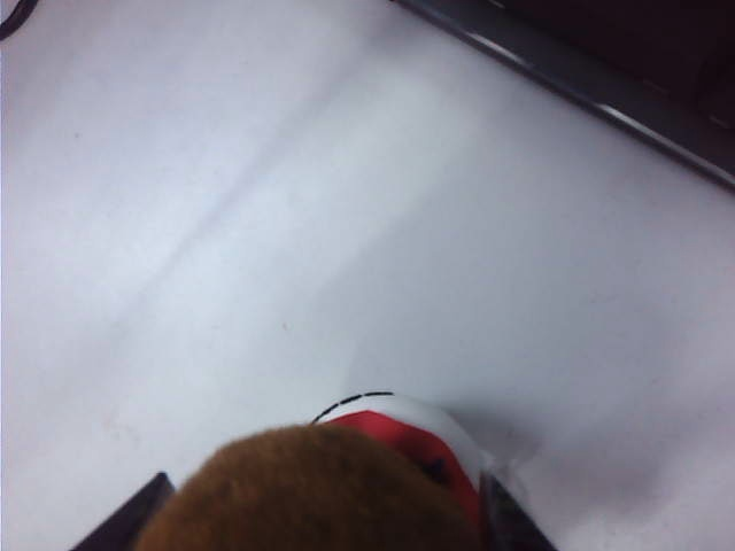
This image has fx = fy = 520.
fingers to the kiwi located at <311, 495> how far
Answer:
It's 23 millimetres.
